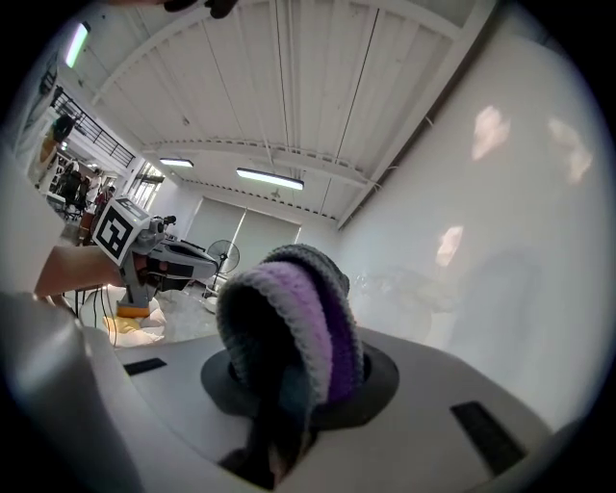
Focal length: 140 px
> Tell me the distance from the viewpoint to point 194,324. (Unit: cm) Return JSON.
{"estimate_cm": 172}
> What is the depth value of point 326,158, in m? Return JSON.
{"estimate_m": 1.93}
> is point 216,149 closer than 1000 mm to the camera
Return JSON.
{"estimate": false}
